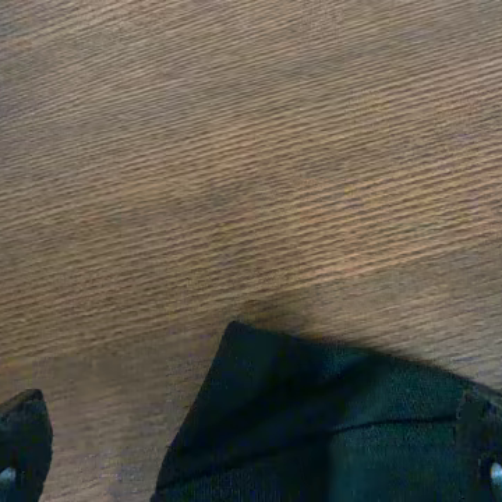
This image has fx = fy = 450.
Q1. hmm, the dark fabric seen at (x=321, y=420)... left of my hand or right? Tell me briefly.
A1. Right for the dark fabric.

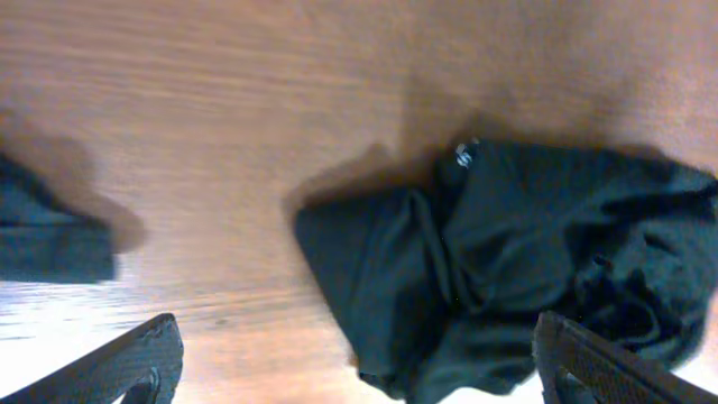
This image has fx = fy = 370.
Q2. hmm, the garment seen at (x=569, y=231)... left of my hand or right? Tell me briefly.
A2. Right for the garment seen at (x=569, y=231).

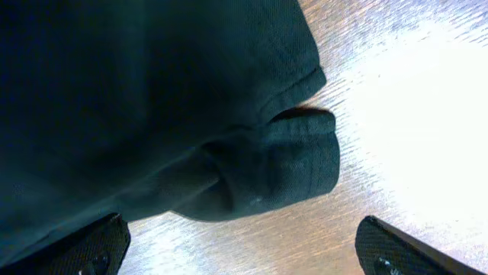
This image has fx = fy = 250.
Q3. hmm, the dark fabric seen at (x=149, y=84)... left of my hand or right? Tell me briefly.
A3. Left for the dark fabric seen at (x=149, y=84).

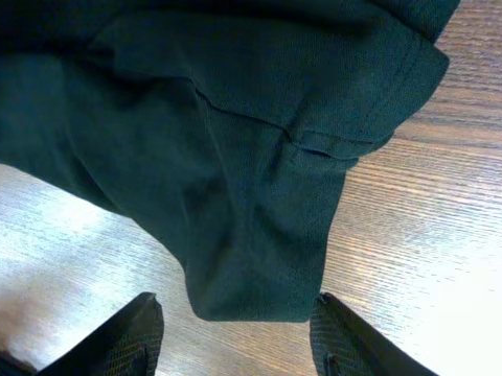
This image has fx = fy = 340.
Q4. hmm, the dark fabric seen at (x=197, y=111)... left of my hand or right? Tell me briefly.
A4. Left for the dark fabric seen at (x=197, y=111).

